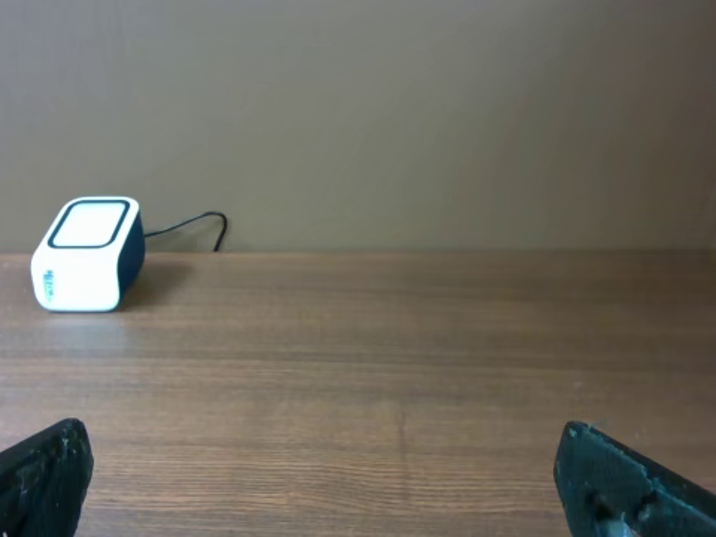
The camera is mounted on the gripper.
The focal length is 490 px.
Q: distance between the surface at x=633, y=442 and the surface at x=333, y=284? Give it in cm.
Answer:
32.1 centimetres
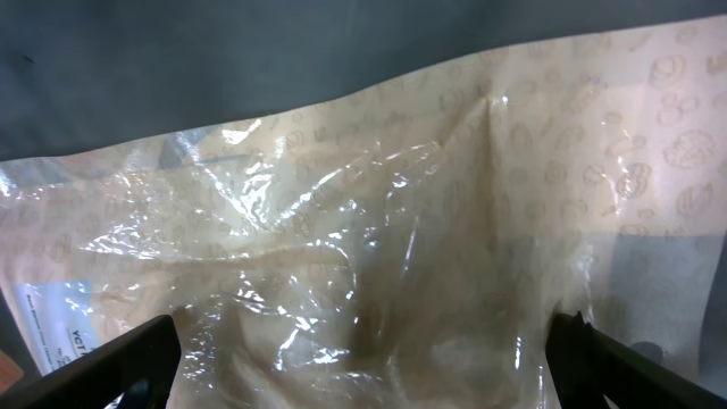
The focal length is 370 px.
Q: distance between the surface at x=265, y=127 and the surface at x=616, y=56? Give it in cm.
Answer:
8.6 centimetres
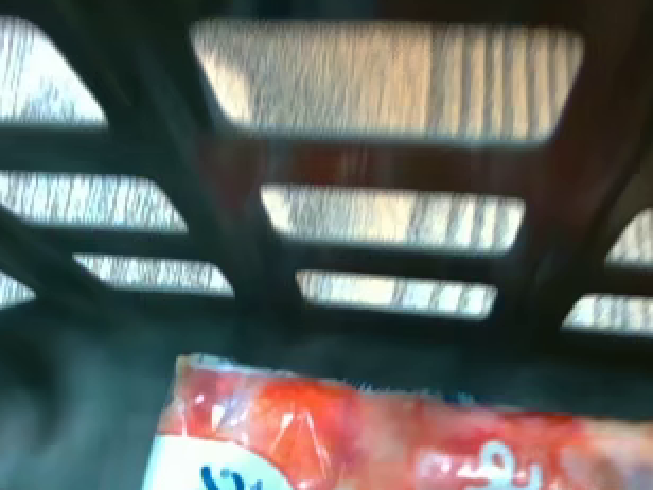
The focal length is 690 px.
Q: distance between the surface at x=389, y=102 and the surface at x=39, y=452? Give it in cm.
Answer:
10.8 centimetres
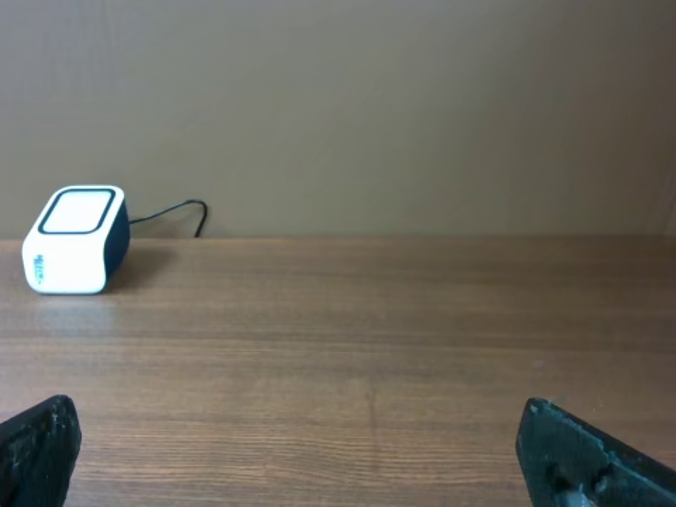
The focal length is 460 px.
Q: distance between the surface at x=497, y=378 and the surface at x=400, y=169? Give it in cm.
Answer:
31.7 centimetres
